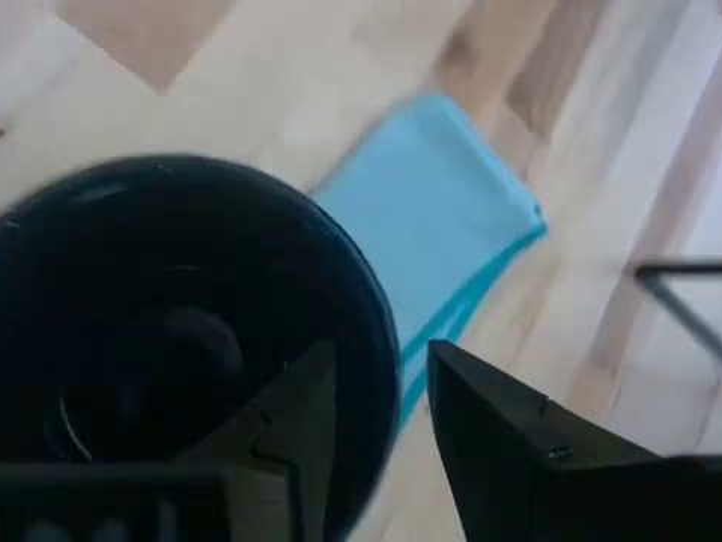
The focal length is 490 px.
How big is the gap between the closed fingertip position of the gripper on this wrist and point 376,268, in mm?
118

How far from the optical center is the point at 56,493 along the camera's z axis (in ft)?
0.11

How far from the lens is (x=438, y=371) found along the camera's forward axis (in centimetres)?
9.7

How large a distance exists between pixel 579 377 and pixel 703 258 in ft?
0.50

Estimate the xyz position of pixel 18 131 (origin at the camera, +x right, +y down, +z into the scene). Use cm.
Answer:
(-12.7, -5.2, 17.2)

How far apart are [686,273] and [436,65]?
22.4cm

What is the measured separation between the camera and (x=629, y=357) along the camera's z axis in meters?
0.33

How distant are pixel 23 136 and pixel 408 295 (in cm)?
17.0

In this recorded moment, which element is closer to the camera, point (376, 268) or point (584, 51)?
point (376, 268)

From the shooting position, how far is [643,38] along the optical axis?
34.1 cm

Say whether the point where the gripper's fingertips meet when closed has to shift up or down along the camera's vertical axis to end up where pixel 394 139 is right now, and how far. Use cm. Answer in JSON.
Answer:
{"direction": "up", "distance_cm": 8.0}

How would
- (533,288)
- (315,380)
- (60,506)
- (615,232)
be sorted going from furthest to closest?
(615,232) → (533,288) → (315,380) → (60,506)

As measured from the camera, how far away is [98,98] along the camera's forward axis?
185 mm

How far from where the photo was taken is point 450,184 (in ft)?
0.78

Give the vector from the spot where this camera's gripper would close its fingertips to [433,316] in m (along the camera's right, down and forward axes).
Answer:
(0.030, 0.003, 0.128)

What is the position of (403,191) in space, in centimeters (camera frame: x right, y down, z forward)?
(2.0, -3.7, 23.1)

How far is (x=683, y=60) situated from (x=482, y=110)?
0.643 feet

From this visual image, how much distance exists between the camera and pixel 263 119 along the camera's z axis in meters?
0.22

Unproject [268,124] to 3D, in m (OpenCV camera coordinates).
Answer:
(-0.042, -0.066, 0.218)

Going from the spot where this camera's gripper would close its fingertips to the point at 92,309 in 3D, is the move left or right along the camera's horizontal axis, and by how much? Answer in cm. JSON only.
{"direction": "left", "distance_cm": 8.9}

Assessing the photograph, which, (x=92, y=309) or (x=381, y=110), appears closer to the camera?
(x=92, y=309)

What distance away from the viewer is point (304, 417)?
0.226 ft

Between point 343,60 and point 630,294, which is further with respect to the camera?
point 630,294

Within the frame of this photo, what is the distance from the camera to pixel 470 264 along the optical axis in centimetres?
24.6

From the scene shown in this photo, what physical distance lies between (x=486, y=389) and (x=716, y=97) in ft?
1.37

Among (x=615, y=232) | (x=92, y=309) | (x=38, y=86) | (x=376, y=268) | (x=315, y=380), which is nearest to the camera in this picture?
(x=315, y=380)

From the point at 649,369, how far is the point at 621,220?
0.10 metres
